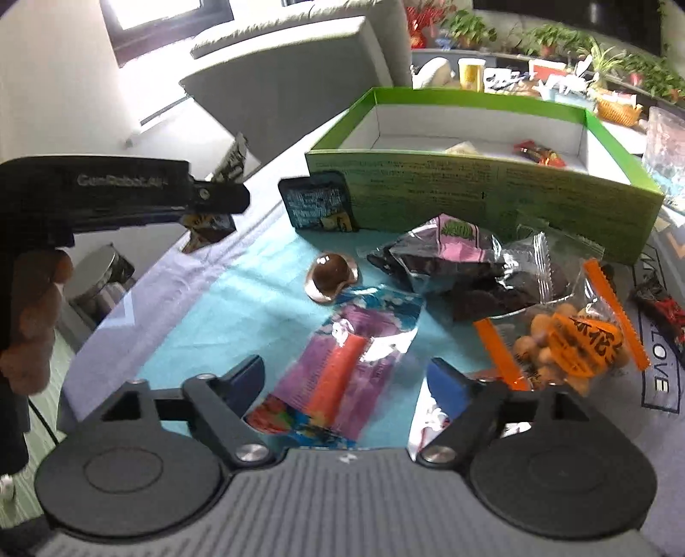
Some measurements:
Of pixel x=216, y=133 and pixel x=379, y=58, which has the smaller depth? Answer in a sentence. Looking at pixel x=216, y=133 and pixel x=379, y=58, what sits nearer the lens is pixel x=379, y=58.
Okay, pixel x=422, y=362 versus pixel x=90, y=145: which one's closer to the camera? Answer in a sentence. For pixel x=422, y=362 versus pixel x=90, y=145, closer to the camera is pixel x=422, y=362.
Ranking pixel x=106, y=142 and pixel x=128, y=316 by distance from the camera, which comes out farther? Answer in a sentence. Comparing how far pixel x=106, y=142 and pixel x=128, y=316 are from the camera, the farther is pixel x=106, y=142.
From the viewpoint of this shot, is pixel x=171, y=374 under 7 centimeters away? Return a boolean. False
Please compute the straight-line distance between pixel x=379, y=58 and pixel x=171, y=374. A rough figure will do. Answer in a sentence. Taking depth into account, pixel x=379, y=58 and pixel x=171, y=374 are 66 centimeters apart.
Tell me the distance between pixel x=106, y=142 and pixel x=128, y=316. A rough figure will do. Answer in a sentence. From pixel x=106, y=142 to pixel x=128, y=316 it is 92 centimeters.
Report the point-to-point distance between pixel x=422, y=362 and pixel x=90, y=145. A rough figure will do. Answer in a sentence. The direct distance between pixel x=422, y=362 and pixel x=90, y=145 works out to 111 centimeters.
